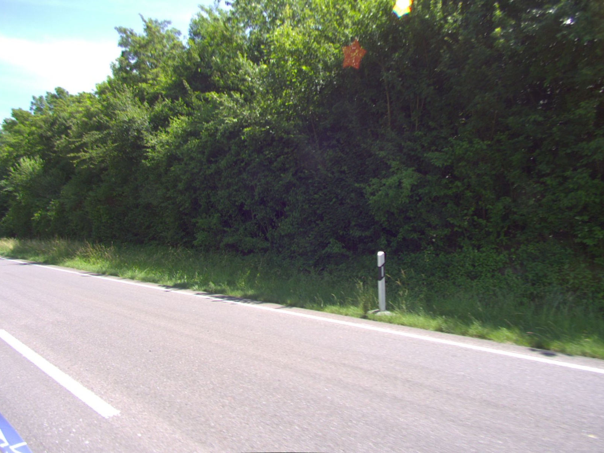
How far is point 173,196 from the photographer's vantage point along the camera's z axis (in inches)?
680

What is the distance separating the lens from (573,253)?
344 inches

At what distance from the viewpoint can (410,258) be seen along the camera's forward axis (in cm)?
1048

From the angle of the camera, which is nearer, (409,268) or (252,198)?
(409,268)

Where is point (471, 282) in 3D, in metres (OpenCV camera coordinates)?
(3.97, 1.29, 9.02)

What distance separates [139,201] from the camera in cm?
1966

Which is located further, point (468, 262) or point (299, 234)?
point (299, 234)

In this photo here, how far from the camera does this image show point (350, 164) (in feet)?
39.5

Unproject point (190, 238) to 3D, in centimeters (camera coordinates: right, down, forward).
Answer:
(-539, 56, 1801)

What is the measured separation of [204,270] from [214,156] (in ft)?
19.8

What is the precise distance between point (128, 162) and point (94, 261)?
6333 millimetres

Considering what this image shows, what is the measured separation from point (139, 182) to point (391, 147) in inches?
571

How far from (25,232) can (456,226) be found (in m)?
41.3

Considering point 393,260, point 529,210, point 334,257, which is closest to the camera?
point 529,210

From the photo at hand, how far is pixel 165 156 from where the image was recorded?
1778cm

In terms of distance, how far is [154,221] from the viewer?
19.8 m

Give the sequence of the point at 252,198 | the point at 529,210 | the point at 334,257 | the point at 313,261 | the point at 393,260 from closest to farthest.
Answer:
the point at 529,210
the point at 393,260
the point at 313,261
the point at 334,257
the point at 252,198

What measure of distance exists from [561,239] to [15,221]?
4548 cm

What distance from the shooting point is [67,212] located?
95.1 feet

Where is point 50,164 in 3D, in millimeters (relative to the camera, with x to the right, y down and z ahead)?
(-27604, -6597, 40238)

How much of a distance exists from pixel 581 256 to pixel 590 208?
3.45 ft

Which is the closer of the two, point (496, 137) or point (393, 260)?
point (496, 137)

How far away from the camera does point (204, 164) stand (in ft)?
52.0
